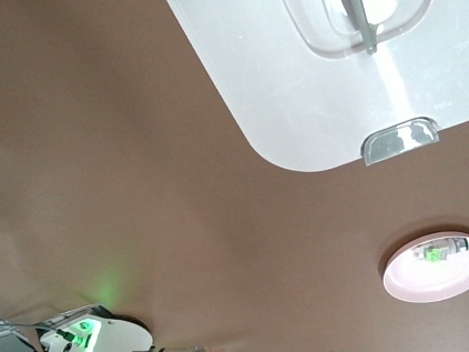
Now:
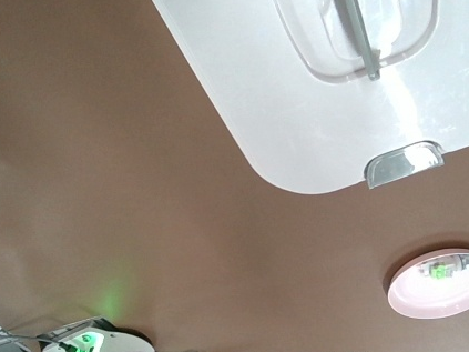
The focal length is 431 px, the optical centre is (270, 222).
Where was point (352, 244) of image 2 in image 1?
[347, 228]
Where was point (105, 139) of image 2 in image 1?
[102, 122]
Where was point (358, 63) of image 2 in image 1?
[356, 38]
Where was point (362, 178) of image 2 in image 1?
[358, 155]
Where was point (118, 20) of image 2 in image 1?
[114, 0]
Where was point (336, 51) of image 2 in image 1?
[334, 26]
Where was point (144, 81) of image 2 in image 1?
[141, 63]
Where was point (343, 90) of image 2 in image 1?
[340, 66]
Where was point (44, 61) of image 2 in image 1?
[41, 43]
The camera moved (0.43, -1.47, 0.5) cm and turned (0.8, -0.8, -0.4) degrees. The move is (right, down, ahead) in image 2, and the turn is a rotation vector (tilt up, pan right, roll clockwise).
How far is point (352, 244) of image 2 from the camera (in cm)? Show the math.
In image 1: (347, 228)
Lens distortion: small
With the camera's turn undone = (347, 228) rotated by (-0.8, 0.8, 0.4) degrees = (353, 235)
Shift in y = 235 - 244 = -9 px, too small to triangulate
Depth: about 66.3 cm
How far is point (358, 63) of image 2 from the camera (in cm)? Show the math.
In image 1: (356, 38)
Lens distortion: small
With the camera's turn undone = (356, 38) rotated by (-0.8, 0.8, 0.4) degrees = (363, 45)
Shift in y = 45 - 63 = -18 px
Pixels from centre = 45 - 222 = -177 px
Depth = (focal length * move down - pixels from centre * move ahead) / shift = (431 * (-1.47) - (-177) * 0.5) / (-18) = (-633.57 - (-88.5)) / (-18) = -545.07 / (-18) = 30.3 cm
